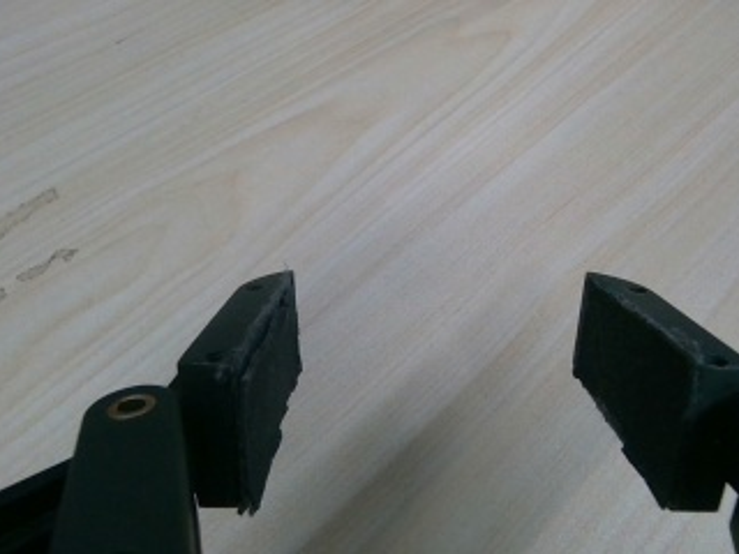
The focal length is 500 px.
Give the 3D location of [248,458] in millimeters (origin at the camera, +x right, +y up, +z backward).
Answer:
(-17, -26, -72)

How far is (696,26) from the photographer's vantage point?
0.214 meters

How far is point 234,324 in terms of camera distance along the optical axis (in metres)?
0.080

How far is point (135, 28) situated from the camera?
0.714 ft

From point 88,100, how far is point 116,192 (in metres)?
0.050

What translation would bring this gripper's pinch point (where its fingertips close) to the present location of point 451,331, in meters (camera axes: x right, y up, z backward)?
(0.009, -0.010, -0.038)

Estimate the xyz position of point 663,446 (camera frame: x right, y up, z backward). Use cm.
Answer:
(4.5, -2.6, -7.4)

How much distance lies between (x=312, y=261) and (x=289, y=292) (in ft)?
0.218

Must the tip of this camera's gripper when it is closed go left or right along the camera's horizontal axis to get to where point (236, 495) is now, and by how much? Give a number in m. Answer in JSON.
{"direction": "left", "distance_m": 0.035}

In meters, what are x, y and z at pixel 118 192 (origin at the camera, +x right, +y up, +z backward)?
(-0.087, 0.029, -0.177)

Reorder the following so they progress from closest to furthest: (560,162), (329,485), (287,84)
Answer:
(329,485)
(560,162)
(287,84)

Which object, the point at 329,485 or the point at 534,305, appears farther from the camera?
the point at 534,305

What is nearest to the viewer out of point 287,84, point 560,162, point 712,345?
point 712,345

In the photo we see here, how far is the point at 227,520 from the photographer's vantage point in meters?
0.128

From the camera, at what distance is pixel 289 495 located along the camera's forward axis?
130 mm

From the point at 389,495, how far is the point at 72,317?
108mm

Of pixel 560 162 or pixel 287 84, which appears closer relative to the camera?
pixel 560 162

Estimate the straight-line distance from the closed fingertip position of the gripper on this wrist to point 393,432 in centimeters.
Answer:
4.5

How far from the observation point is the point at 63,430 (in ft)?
0.458

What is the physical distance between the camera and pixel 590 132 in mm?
186

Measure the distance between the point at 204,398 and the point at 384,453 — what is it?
7.7cm

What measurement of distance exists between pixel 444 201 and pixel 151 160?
0.349 ft

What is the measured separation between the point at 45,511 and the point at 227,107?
6.40 inches

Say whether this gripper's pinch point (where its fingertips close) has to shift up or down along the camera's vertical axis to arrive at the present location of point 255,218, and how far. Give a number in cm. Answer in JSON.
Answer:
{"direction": "up", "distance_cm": 2.6}

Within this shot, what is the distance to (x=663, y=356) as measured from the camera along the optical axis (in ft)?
0.242

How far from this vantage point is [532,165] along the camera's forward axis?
0.179 m

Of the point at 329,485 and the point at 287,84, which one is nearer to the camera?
the point at 329,485
